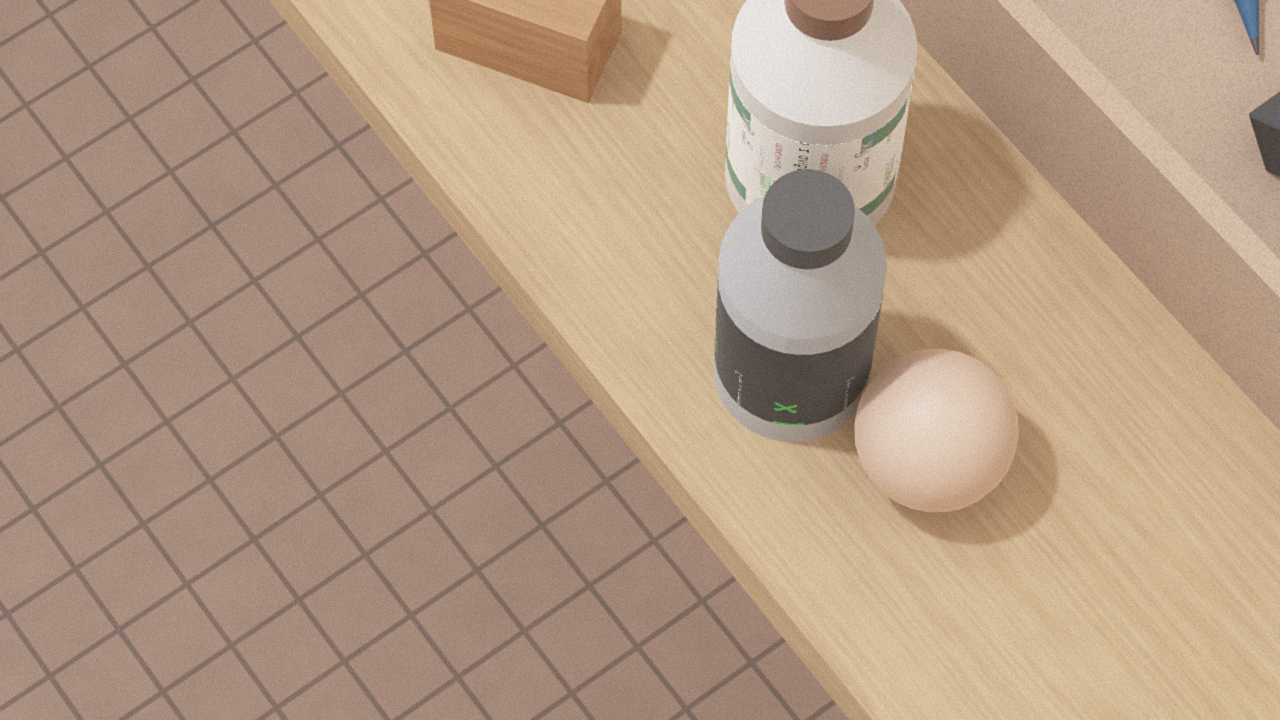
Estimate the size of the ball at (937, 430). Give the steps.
Real span ~ 5.6 cm
Edges: (854, 430), (1018, 430)
Span in the image = 1018 - 854 = 164 px
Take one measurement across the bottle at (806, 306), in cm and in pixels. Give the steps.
Real span ~ 5.5 cm
Edges: (717, 293), (879, 317)
Span in the image = sqrt((879 - 717)**2 + (317 - 293)**2) = 164 px
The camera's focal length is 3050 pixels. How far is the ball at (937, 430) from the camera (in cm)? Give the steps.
Depth = focal length * real span / span in the image = 3050 * 5.6 / 164 = 104.1 cm
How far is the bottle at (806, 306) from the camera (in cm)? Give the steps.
Depth = focal length * real span / span in the image = 3050 * 5.5 / 164 = 102.3 cm
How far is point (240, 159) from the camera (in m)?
2.120
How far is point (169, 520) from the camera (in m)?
2.007
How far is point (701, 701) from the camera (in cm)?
195.5
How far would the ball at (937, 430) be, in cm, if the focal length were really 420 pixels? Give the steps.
Depth = focal length * real span / span in the image = 420 * 5.6 / 164 = 14.3 cm
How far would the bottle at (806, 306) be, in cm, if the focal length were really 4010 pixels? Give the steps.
Depth = focal length * real span / span in the image = 4010 * 5.5 / 164 = 134.5 cm
